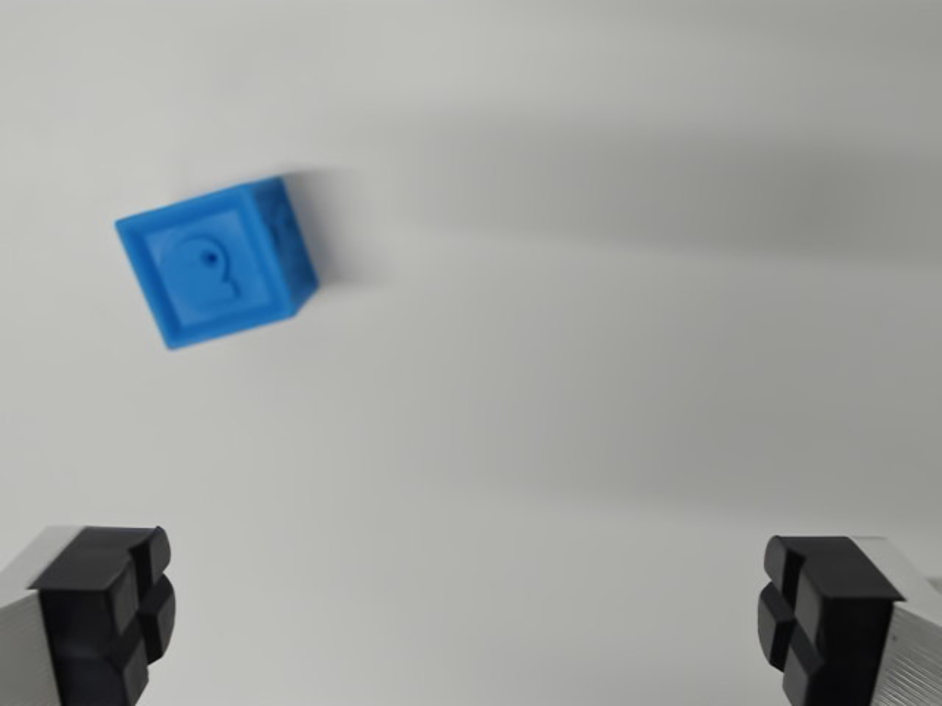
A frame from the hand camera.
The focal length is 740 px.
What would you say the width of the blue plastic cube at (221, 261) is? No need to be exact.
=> 7 cm
